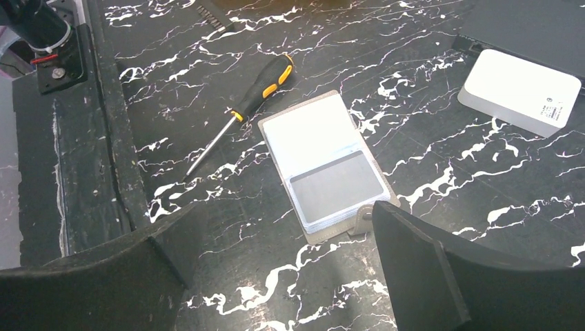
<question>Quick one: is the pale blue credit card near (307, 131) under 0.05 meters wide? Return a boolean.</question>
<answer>False</answer>
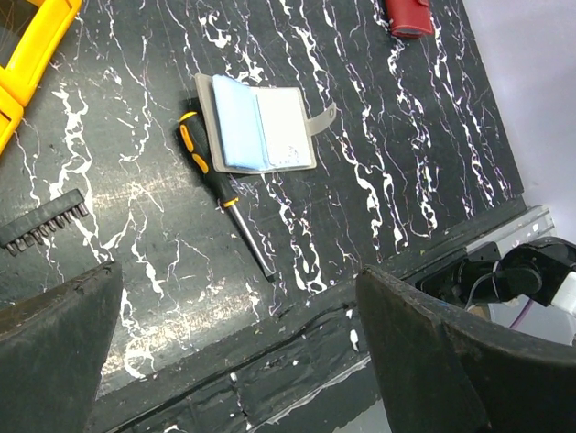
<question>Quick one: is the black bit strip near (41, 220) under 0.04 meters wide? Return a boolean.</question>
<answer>True</answer>
